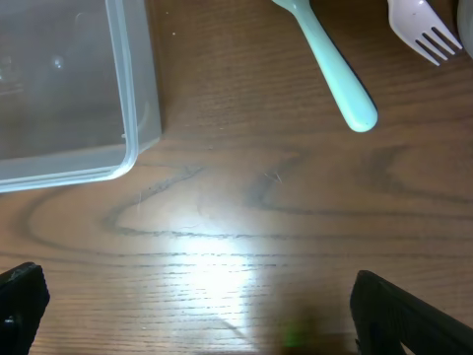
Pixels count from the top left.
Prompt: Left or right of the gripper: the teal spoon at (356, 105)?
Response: right

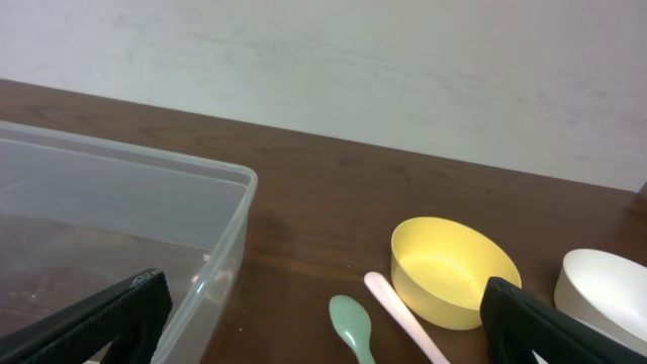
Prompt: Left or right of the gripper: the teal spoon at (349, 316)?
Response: right

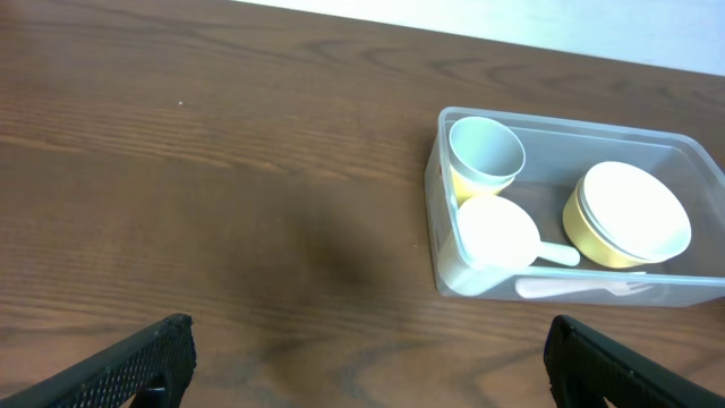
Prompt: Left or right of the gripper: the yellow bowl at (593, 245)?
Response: right

